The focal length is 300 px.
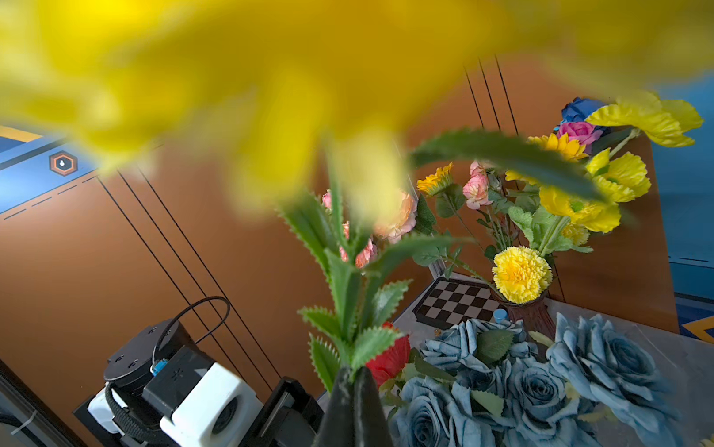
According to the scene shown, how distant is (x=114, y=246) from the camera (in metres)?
0.64

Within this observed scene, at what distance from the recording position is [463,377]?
0.31 m

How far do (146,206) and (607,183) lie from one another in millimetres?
804

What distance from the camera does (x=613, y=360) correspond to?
8.85 inches

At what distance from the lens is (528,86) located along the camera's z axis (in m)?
0.57

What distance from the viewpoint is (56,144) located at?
0.58 metres

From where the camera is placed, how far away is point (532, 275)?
0.40 m

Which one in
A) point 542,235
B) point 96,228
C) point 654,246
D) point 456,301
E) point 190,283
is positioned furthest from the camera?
point 456,301

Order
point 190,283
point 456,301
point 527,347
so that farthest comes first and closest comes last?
point 456,301 > point 190,283 > point 527,347

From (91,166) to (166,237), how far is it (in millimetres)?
196

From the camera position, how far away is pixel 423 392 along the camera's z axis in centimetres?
29.2

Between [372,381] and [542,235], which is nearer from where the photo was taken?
[372,381]

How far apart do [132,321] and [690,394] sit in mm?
1066

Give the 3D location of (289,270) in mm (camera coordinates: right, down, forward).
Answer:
(-192, 121, 843)

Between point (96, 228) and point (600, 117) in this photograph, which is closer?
point (600, 117)

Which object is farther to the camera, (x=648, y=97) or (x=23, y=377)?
(x=23, y=377)

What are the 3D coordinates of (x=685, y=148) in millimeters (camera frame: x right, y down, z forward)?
(505, -107, 458)

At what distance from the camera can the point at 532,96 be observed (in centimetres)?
58.0

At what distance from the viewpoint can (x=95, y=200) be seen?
618 millimetres

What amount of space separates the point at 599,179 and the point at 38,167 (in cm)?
90.0

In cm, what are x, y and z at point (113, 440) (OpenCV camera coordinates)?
(-21.7, 17.9, 26.8)

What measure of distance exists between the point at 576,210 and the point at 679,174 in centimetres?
34.7
